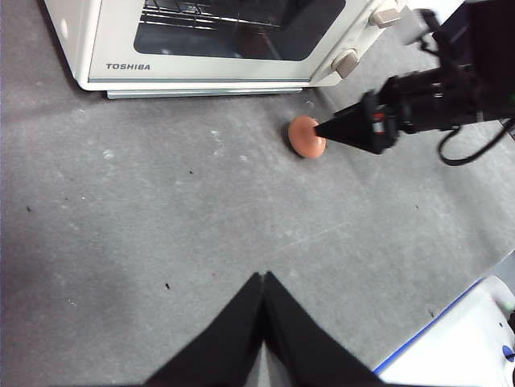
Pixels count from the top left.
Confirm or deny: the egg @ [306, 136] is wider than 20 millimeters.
yes
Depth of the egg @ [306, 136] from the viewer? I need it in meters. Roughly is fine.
0.46 meters
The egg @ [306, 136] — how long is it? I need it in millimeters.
59 millimeters
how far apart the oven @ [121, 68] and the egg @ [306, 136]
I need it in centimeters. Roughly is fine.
22 centimeters
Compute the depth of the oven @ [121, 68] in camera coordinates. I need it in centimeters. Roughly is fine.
34 centimeters
